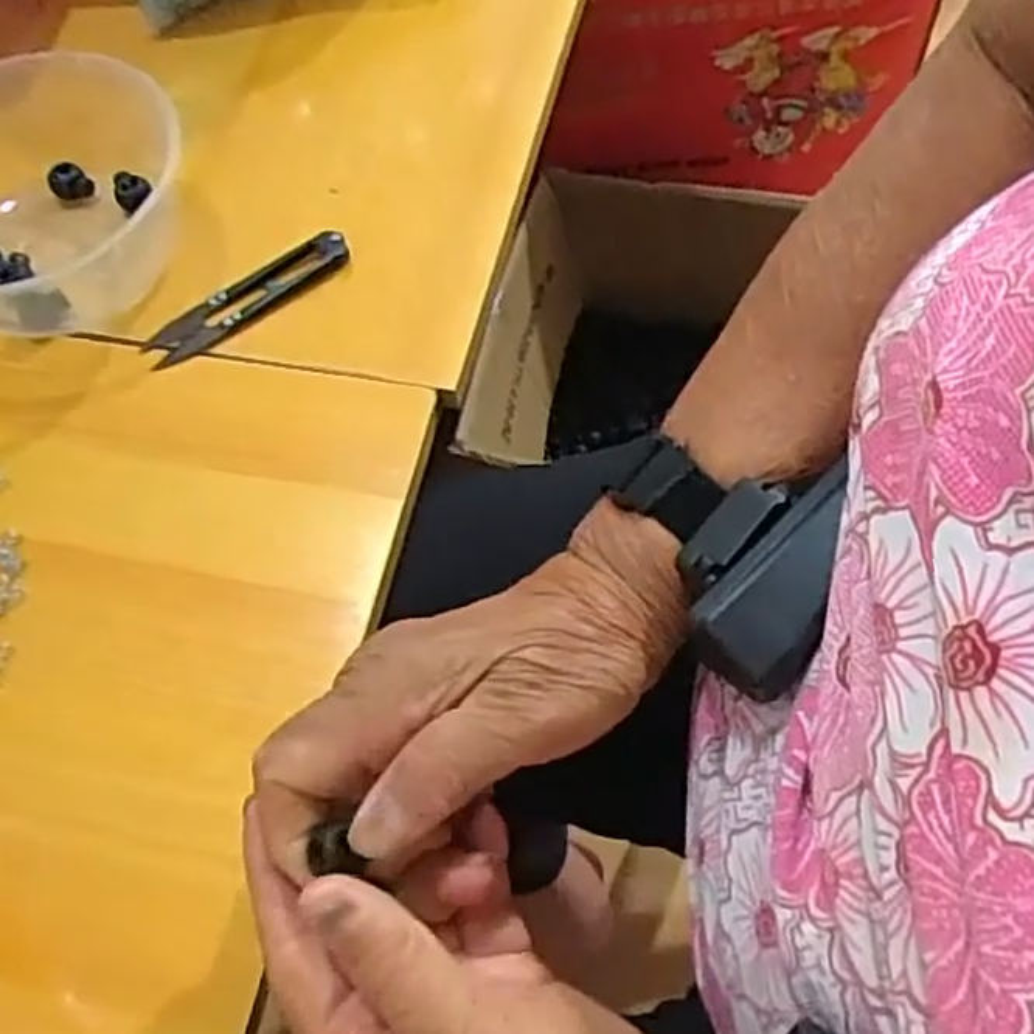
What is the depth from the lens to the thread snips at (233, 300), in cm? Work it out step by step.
Edges: (154, 365), (349, 248)
Real span across the view ≈ 10.3 cm
Span in pixels = sqrt((349 - 154)^2 + (365 - 248)^2) = 227 px
Focal length ≈ 1020 px
Depth = focal length * real span / span in pixels = 1020 * 10.3 / 227 = 46.3 cm
